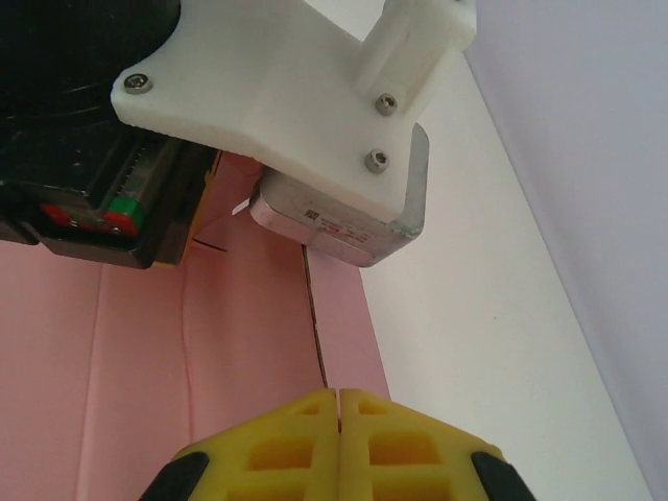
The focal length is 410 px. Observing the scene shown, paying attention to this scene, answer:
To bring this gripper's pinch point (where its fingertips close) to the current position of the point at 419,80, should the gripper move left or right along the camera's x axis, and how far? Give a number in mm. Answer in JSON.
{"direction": "right", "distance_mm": 22}

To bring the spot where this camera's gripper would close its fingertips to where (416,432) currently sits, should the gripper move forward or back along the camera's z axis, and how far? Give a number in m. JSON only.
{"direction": "back", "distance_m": 0.023}

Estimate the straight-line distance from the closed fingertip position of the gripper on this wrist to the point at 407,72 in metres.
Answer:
0.09

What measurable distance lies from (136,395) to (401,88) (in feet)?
0.53

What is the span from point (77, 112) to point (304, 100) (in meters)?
0.05

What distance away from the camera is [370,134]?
0.354ft

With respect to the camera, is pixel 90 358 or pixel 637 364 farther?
pixel 637 364

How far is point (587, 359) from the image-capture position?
18.06 inches

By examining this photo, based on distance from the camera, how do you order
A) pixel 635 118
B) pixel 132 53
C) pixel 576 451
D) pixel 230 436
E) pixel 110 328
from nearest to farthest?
pixel 230 436
pixel 132 53
pixel 110 328
pixel 576 451
pixel 635 118

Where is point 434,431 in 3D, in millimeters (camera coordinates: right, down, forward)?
(17, 32, 70)

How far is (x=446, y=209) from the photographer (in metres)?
0.40

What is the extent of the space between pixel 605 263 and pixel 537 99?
23.3 centimetres

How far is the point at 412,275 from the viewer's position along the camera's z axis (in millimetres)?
330

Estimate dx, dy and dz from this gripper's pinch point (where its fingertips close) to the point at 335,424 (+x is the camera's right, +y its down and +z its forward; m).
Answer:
(-0.001, -0.004, -0.021)

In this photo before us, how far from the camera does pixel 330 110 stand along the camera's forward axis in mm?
104

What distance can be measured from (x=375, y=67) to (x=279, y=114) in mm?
32

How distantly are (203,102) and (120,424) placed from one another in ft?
0.47

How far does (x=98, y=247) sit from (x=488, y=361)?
1.085 feet

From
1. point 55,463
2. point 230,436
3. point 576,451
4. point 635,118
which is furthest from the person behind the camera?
point 635,118

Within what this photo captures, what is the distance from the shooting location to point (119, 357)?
0.578 feet

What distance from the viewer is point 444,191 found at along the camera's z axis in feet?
1.33

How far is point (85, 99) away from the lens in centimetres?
8.9

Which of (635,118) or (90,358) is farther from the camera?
(635,118)

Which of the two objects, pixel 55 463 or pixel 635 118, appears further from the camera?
pixel 635 118

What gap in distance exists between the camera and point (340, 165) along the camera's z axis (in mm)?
101

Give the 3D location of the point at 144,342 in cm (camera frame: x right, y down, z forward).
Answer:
(-8.7, 4.2, 18.4)

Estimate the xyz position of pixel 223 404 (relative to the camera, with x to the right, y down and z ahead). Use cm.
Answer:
(-5.1, 7.0, 18.5)
